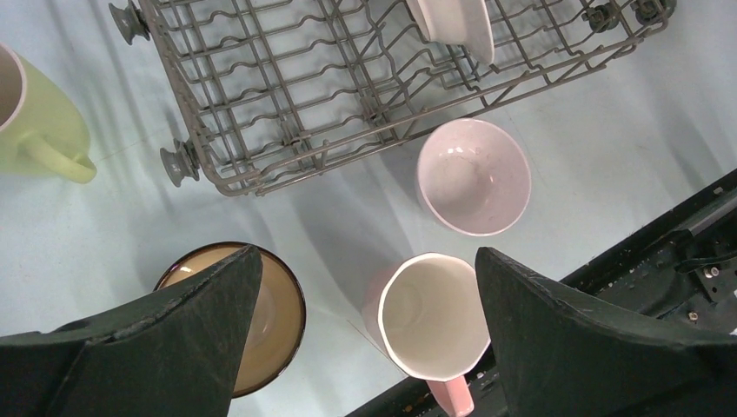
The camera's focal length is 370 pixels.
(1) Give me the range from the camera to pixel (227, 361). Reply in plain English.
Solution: It's roughly 4.5 inches from the lens.
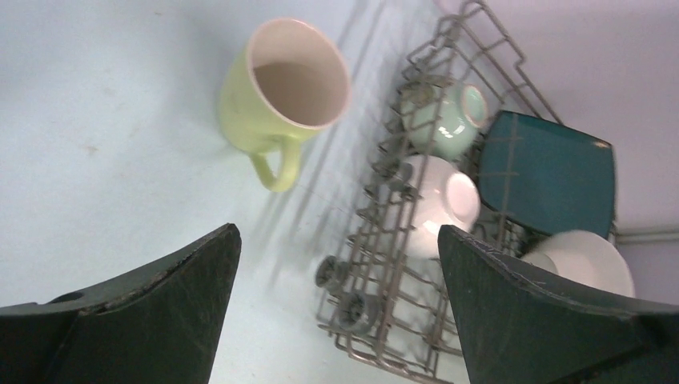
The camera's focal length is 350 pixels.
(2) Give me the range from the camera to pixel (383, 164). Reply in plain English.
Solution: It's roughly 15.5 inches from the lens.
